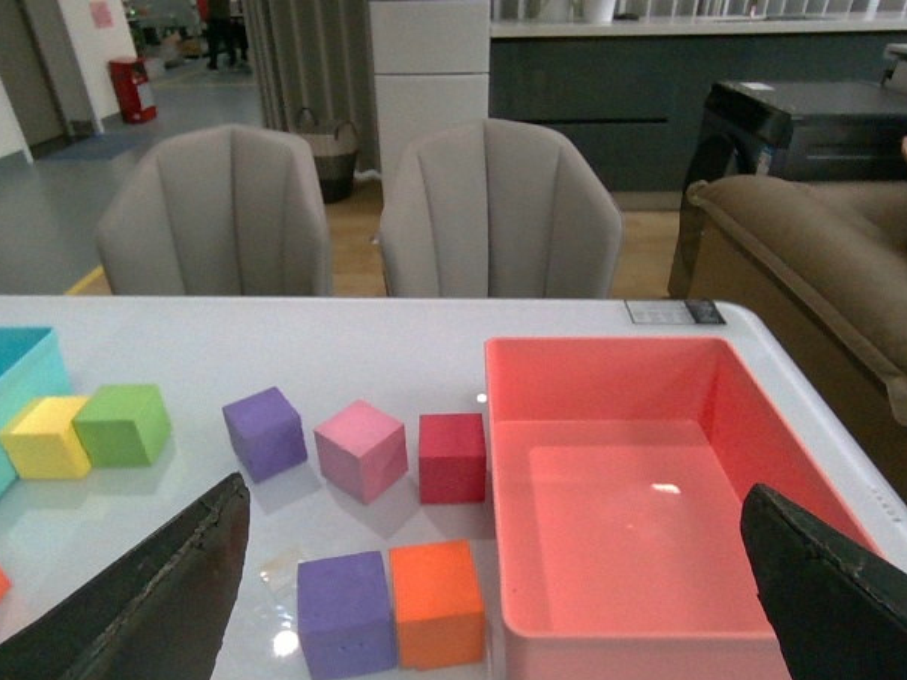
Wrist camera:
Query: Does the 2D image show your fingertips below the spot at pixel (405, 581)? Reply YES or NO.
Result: NO.
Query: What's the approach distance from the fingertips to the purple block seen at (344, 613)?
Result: 18.5 centimetres.
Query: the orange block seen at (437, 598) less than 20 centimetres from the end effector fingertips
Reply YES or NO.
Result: NO.
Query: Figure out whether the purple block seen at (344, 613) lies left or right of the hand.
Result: Left.
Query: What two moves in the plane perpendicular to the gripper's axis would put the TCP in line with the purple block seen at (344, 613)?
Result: Left: 7.6 centimetres, then down: 27.1 centimetres.
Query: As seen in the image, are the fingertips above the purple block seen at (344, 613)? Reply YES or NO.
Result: YES.
